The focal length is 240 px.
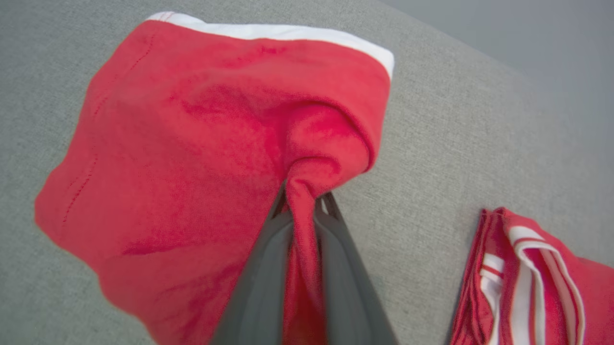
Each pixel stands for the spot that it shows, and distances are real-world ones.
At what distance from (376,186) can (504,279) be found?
105mm

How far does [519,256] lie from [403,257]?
6.7 cm

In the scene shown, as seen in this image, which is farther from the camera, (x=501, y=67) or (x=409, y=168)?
(x=501, y=67)

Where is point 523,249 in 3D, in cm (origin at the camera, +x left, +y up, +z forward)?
(-13.5, -5.0, 14.0)

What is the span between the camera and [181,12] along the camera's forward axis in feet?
0.630

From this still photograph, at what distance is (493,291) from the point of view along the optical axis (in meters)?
0.156

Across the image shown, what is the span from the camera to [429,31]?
24.1 centimetres

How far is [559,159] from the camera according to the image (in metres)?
0.217

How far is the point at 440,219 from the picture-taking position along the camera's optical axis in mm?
177

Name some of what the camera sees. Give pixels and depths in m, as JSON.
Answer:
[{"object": "striped garment", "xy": [527, 282], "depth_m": 0.140}]

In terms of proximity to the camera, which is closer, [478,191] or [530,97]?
[478,191]

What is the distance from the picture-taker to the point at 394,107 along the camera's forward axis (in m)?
0.197

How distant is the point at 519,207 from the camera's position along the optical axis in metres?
0.192

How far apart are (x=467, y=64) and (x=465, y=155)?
0.107 metres

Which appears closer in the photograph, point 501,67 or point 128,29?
point 128,29

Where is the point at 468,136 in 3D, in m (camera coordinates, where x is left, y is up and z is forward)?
(-0.142, 0.029, 0.203)

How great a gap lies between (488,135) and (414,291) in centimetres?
15.3

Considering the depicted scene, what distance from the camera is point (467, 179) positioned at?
0.190 m
